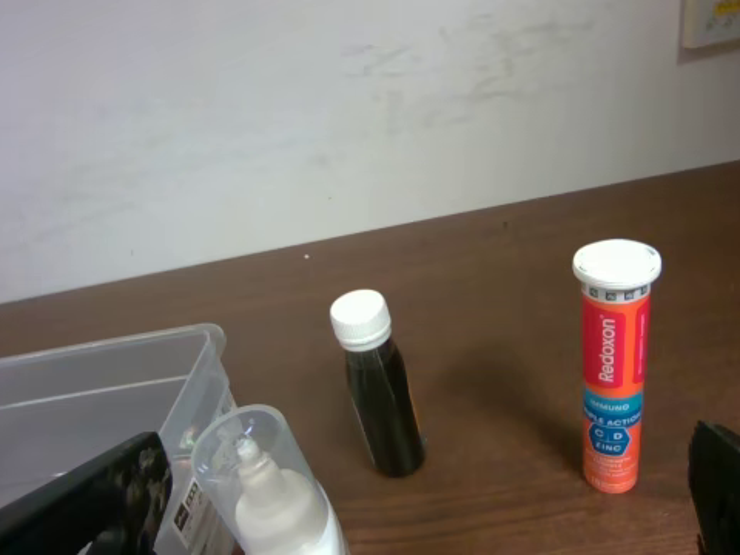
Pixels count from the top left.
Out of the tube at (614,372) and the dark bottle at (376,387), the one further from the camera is the dark bottle.
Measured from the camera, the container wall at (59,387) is 31 cm away.
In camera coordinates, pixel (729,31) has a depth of 50 cm.
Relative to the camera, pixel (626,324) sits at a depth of 20 cm.
